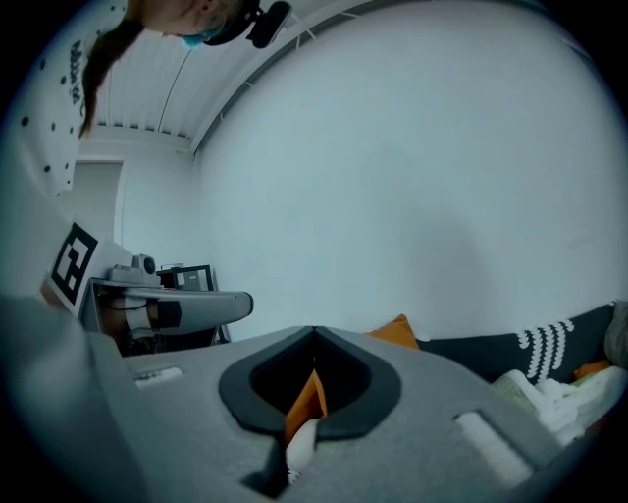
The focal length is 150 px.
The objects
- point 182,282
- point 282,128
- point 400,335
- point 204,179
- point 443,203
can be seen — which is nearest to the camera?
point 443,203

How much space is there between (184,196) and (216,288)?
4.184 ft

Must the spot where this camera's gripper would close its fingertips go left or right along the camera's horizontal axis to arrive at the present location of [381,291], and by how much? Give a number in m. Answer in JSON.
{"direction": "right", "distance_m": 0.242}

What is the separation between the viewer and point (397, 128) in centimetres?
41.4

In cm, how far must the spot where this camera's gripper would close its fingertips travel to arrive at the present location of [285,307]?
74.8

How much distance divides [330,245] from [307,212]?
0.18 meters

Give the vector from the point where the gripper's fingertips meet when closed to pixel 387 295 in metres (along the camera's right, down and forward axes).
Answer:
(0.261, 0.107, 0.393)

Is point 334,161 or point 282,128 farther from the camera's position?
point 282,128

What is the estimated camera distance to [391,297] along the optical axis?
49.2cm

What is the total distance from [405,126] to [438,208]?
0.33 m

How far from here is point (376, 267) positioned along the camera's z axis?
1.696ft

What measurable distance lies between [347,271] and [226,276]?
1100 millimetres

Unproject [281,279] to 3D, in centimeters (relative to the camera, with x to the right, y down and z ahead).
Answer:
(-19.8, 15.3, 78.5)

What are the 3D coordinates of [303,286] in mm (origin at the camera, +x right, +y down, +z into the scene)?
(-67, 170, 704)

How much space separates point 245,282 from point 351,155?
1005 millimetres

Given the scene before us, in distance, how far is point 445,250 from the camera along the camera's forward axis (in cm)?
38.6

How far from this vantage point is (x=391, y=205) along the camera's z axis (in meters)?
0.47

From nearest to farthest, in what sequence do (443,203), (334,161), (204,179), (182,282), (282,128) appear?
1. (443,203)
2. (334,161)
3. (282,128)
4. (182,282)
5. (204,179)

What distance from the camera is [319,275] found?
650 mm

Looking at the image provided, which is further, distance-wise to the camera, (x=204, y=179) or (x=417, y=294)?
(x=204, y=179)

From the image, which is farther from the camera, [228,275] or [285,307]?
[228,275]

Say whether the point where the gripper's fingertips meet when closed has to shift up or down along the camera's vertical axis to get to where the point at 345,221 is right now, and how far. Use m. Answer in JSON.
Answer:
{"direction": "up", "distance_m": 0.170}

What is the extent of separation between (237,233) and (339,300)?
0.84 metres

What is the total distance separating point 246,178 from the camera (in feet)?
2.95

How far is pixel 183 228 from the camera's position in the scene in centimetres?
146.7

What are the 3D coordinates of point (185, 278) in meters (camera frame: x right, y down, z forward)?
(-1.206, 0.248, 1.083)

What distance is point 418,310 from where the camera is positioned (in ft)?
1.44
